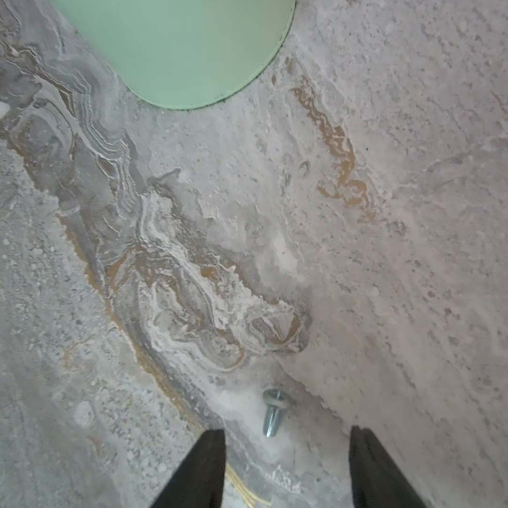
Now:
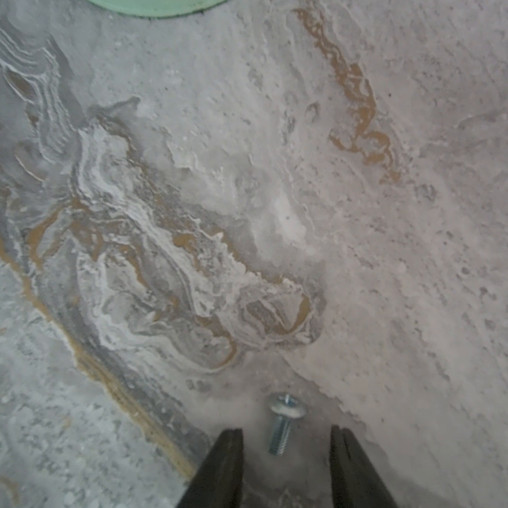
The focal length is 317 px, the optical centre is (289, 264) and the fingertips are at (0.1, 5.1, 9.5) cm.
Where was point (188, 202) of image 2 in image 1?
[211, 243]
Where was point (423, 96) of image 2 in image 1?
[396, 147]
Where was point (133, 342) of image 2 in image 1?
[173, 346]
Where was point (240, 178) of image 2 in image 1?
[249, 223]
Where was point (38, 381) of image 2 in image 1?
[113, 371]
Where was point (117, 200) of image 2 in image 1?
[164, 243]
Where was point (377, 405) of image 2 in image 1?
[352, 404]
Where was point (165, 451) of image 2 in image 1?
[192, 428]
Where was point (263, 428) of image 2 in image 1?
[261, 416]
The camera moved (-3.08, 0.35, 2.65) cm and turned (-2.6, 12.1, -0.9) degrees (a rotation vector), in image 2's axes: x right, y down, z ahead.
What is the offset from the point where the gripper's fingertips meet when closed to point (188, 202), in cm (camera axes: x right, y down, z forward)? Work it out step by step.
In image 1: (211, 243)
Lens distortion: small
Without the rotation = (211, 243) rotated by (2.6, -12.1, 0.9) degrees = (135, 224)
Shift in x = 135 − 188 = -53 px
Pixels from centre = 135 − 289 = -154 px
Depth = (focal length × move right − pixels from centre × move ahead) / shift = (317 × (-3.08) − (-154) × 2.65) / (-53) = (-976.36 − (-408.1)) / (-53) = -568.26 / (-53) = 10.7 cm
Right of the camera = (x − centre x) × depth / focal length = (188 − 289) × 10.7 / 317 = -3.4 cm
Down from the camera = (y − centre y) × depth / focal length = (202 − 264) × 10.7 / 317 = -2.1 cm
Offset = (right, down, depth) − fingertips = (-3.4, -2.1, 10.7) − (0.1, 5.1, 9.5) = (-3.5, -7.2, 1.2) cm
Between the fingers? no
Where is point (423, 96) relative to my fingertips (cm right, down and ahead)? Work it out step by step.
In image 1: (396, 147)
Lens distortion: small
Without the rotation = (396, 147) rotated by (2.6, -12.1, 0.9) degrees = (328, 137)
Shift in x = 328 − 423 = -95 px
Pixels from centre = 328 − 289 = 39 px
Depth = (focal length × move right − pixels from centre × move ahead) / shift = (317 × (-3.08) − 39 × 2.65) / (-95) = (-976.36 − 103.35) / (-95) = -1079.71 / (-95) = 11.4 cm
Right of the camera ≈ 4.9 cm
Down from the camera ≈ -5.7 cm
Offset = (right, down, depth) − fingertips = (4.9, -5.7, 11.4) − (0.1, 5.1, 9.5) = (4.8, -10.8, 1.9) cm
Between the fingers? no
